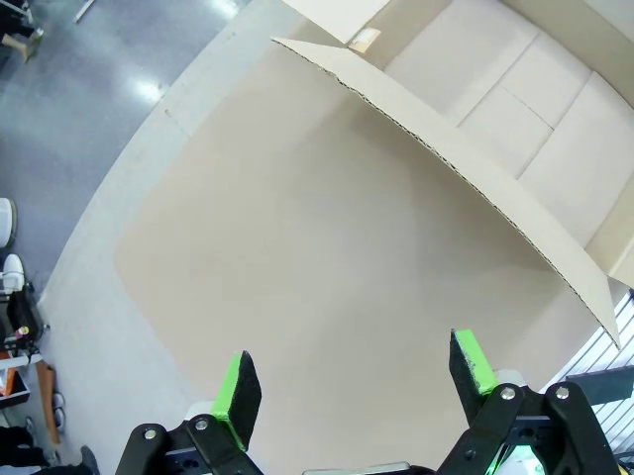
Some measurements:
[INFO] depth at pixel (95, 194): 1774 millimeters
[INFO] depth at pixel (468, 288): 394 millimeters
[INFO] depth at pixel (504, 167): 383 millimeters
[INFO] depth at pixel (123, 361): 1673 millimeters
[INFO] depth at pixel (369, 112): 436 millimeters
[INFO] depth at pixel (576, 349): 348 millimeters
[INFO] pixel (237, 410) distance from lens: 106 millimeters
